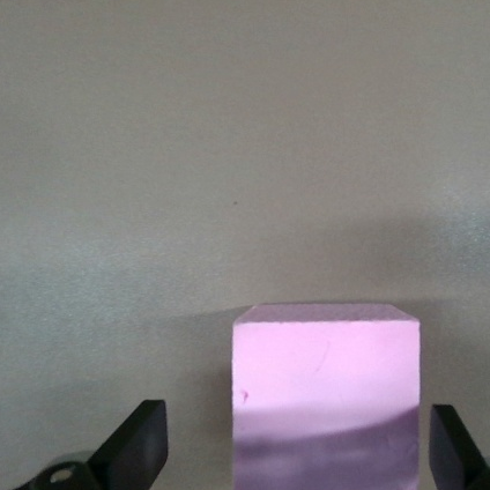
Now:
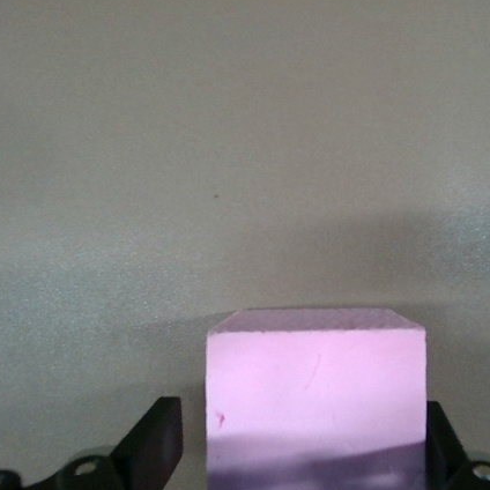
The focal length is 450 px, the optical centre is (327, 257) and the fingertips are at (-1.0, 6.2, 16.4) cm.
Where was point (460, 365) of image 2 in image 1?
[453, 355]
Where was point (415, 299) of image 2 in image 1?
[413, 296]
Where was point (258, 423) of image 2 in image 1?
[277, 400]
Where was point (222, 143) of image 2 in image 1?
[238, 154]
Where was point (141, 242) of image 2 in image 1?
[168, 244]
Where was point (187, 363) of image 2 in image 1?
[210, 351]
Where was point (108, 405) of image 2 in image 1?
[139, 388]
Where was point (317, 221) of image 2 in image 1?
[325, 225]
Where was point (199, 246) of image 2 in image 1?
[220, 248]
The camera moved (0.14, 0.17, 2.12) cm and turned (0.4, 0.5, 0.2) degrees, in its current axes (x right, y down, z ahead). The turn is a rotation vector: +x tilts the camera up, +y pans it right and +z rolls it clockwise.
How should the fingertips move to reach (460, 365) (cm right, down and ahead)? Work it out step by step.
Match in image 1: (453, 355)
Lens distortion: small
With the camera's turn undone = (453, 355) rotated by (-0.4, -0.5, -0.2) degrees = (449, 358)
Parallax in x = 449 - 460 = -11 px
Pixels from centre = 449 - 327 = 122 px
Depth = (focal length * move right - pixels from centre * move ahead) / parallax = (450 * 0.14 - 122 * 2.12) / (-11) = (63 - 258.64) / (-11) = -195.64 / (-11) = 17.8 cm
Right of the camera = (x - centre x) * depth / focal length = (460 - 327) * 17.8 / 450 = 5.3 cm
Down from the camera = (y - centre y) * depth / focal length = (365 - 257) * 17.8 / 450 = 4.3 cm
From the fingertips = (right, down, depth) - fingertips = (5.3, 4.3, 17.8) - (-1.0, 6.2, 16.4) = (6.3, -1.9, 1.4) cm
Between the fingers? no
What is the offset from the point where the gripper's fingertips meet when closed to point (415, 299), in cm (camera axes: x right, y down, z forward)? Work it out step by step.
Match in image 1: (413, 296)
Lens distortion: small
With the camera's turn undone = (413, 296) rotated by (-0.4, -0.5, -0.2) degrees = (409, 299)
Parallax in x = 409 - 415 = -6 px, too small to triangulate
Estimated depth ~ 18.4 cm
Right of the camera = (x - centre x) * depth / focal length = (415 - 327) * 18.4 / 450 = 3.6 cm
Down from the camera = (y - centre y) * depth / focal length = (299 - 257) * 18.4 / 450 = 1.7 cm
From the fingertips = (right, down, depth) - fingertips = (3.6, 1.7, 18.4) - (-1.0, 6.2, 16.4) = (4.6, -4.5, 2.0) cm
Between the fingers? no
